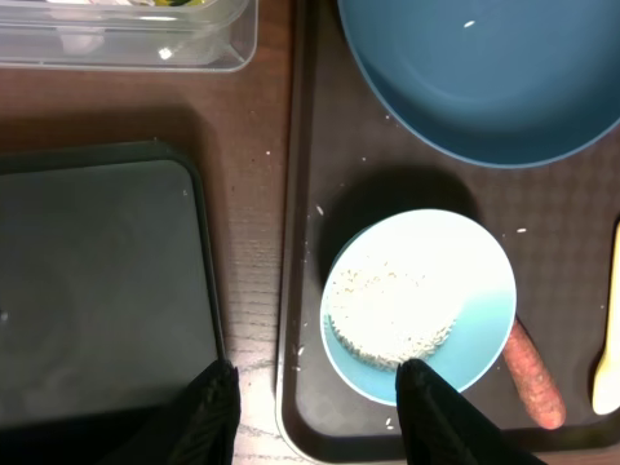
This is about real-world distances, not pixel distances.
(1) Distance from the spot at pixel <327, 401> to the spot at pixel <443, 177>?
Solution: Somewhere around 17.5 centimeters.
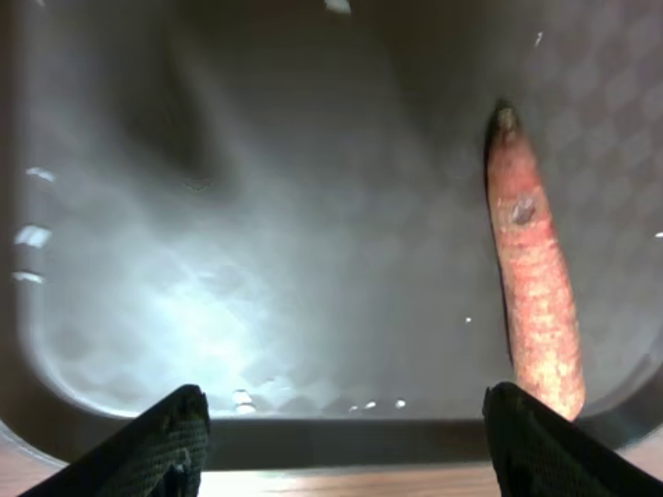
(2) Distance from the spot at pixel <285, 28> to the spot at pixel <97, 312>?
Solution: Somewhere around 10.4 centimeters.
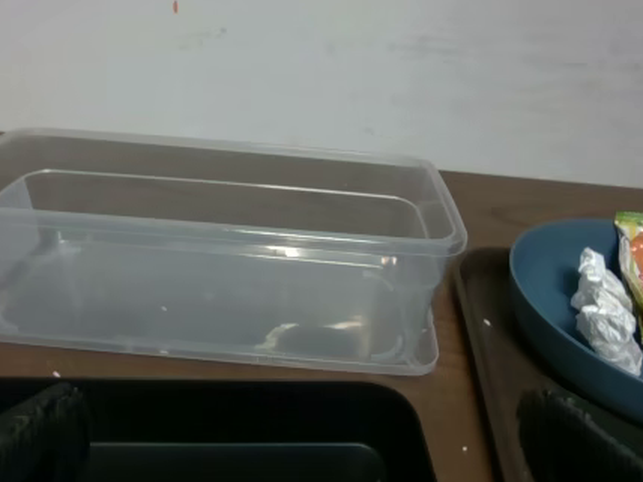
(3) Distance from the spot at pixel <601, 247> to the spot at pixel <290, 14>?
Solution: Somewhere around 38.2 centimeters.
